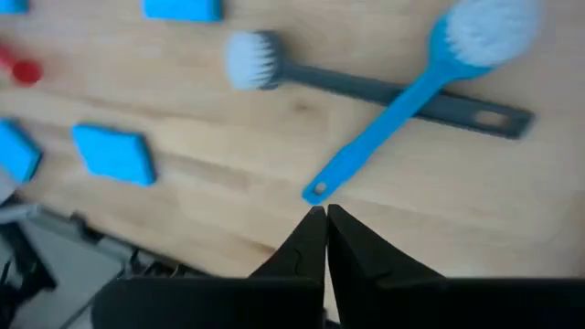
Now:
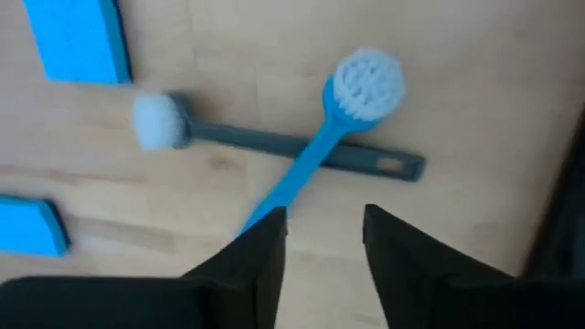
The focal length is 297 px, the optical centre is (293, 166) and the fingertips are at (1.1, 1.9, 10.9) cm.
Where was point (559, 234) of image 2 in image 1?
out of view
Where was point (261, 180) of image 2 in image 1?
[345, 127]
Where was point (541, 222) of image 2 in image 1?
out of view
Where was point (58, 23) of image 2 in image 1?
out of view
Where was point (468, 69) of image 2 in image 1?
out of view
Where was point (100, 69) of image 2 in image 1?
[194, 6]
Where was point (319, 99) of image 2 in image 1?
[423, 43]
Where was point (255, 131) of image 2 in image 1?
[346, 75]
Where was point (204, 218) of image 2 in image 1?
[280, 162]
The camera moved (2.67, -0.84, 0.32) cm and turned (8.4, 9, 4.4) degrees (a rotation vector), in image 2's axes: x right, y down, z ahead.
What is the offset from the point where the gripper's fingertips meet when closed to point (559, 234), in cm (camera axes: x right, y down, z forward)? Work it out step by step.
In image 1: out of view, so can't triangulate
Depth by eye: about 17.6 cm
Right of the camera: about 16.0 cm
Down from the camera: about 4.1 cm
From the fingertips = (right, down, depth) - fingertips = (16.0, 4.1, 17.6) - (1.1, 1.9, 10.9) = (14.9, 2.2, 6.7) cm
Is that point where the fingertips would close? no
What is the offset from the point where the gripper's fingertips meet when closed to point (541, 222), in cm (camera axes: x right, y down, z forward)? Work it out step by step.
In image 1: out of view, so can't triangulate
Depth by eye: about 19.3 cm
Right of the camera: about 16.4 cm
Down from the camera: about 3.7 cm
From the fingertips = (right, down, depth) - fingertips = (16.4, 3.7, 19.3) - (1.1, 1.9, 10.9) = (15.3, 1.8, 8.4) cm
Is that point where the fingertips would close? no
